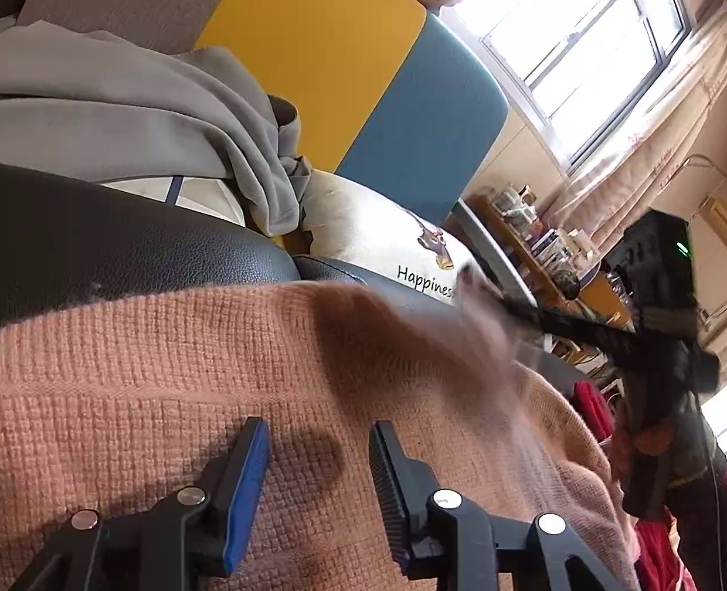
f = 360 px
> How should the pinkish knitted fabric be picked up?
Pinch a fold of it gently and lift slowly so the knit doesn't snag or stretch.
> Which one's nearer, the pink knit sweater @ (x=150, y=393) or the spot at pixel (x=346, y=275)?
pink knit sweater @ (x=150, y=393)
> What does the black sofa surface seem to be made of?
It looks like leather or imitation leather.
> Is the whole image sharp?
No, the area around the gripper on the right is smeared by motion blur.
